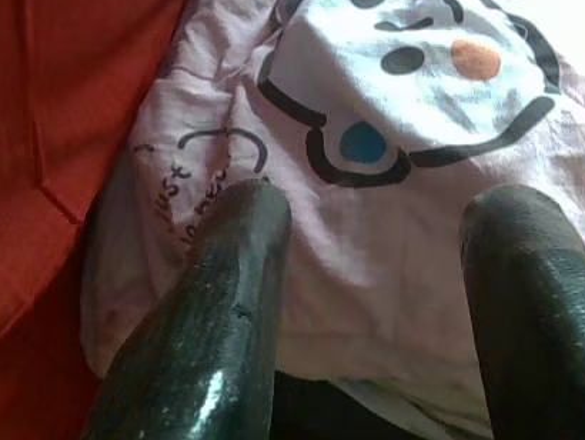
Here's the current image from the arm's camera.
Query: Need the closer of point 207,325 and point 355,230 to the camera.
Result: Point 207,325.
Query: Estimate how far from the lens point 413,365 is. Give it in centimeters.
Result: 29.8 centimetres.
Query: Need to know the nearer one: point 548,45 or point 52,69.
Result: Point 52,69.
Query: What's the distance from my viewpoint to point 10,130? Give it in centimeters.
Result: 26.5 centimetres.
